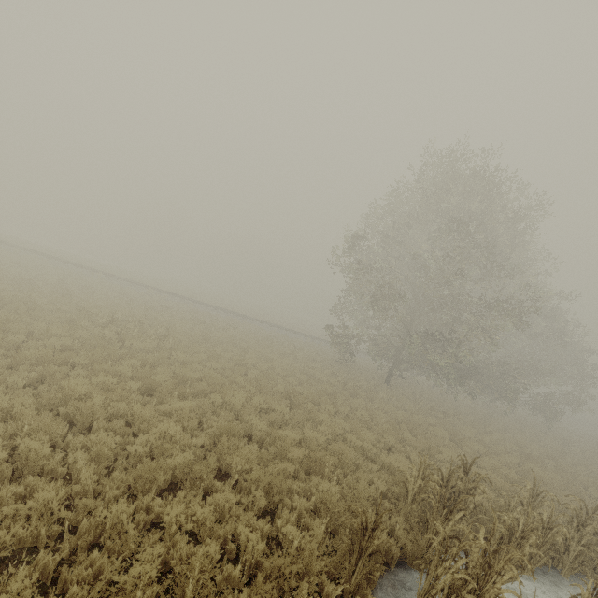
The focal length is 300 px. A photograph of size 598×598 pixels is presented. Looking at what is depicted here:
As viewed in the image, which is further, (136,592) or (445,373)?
(445,373)

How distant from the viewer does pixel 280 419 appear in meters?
10.2

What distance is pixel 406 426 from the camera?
14.2m

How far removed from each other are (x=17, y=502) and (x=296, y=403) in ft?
30.0

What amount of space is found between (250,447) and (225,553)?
2.84 meters

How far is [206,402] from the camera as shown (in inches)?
358

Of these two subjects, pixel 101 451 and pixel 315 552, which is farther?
pixel 101 451

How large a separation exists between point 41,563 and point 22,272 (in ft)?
72.8

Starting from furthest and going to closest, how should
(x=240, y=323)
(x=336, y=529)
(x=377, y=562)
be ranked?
(x=240, y=323) > (x=336, y=529) > (x=377, y=562)

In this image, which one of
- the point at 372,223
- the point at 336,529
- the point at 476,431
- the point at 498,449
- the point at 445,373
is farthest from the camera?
the point at 372,223

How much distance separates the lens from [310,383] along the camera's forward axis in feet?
53.2

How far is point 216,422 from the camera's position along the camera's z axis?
27.9 ft

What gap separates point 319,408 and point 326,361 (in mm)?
12702

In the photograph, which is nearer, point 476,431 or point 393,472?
point 393,472

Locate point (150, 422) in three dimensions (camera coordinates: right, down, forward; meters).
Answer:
(-3.64, 3.04, 7.35)

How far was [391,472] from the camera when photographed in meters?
9.36

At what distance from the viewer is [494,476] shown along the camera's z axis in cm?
1088

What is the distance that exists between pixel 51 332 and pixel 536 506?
53.3 ft

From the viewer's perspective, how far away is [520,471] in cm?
1325

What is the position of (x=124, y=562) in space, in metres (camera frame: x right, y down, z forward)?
(-2.31, 3.48, 3.96)

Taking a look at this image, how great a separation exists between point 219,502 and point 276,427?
3896 mm
